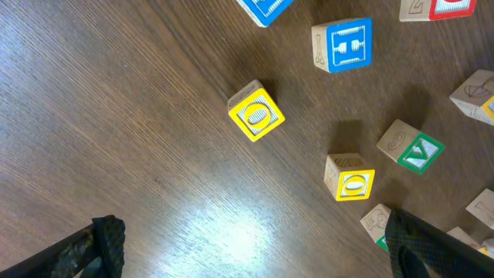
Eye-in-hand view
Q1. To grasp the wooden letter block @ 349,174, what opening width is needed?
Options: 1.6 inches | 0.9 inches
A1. 1.6 inches

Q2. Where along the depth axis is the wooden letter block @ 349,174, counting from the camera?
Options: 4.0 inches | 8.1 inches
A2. 8.1 inches

